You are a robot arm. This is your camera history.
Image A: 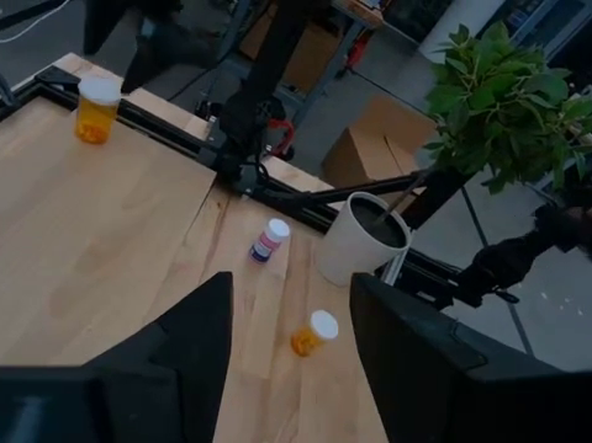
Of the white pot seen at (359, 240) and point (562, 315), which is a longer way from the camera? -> point (562, 315)
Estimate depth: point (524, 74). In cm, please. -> approx. 52 cm
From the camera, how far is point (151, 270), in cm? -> approx. 38 cm
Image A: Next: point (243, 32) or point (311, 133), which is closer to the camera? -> point (243, 32)
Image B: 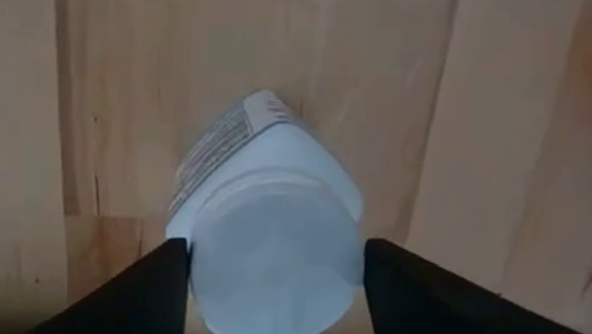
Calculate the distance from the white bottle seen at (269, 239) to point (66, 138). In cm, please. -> approx. 11 cm
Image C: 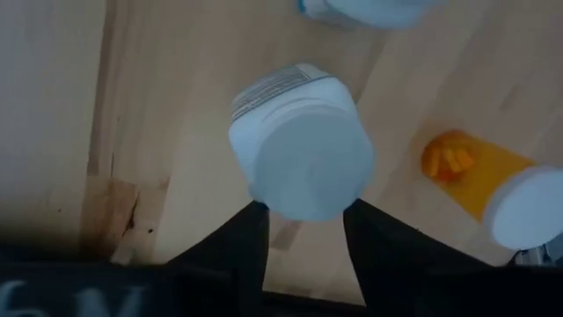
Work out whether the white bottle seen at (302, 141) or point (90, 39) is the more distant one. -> point (90, 39)
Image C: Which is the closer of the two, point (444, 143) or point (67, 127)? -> point (67, 127)
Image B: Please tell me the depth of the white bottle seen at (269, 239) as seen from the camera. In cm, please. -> approx. 10 cm
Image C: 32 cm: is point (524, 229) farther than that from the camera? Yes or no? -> no
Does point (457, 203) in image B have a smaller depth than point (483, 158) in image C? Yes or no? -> no
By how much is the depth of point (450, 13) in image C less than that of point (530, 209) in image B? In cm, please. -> 6 cm
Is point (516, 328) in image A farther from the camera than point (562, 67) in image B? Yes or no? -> yes
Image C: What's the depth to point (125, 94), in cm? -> approx. 15 cm
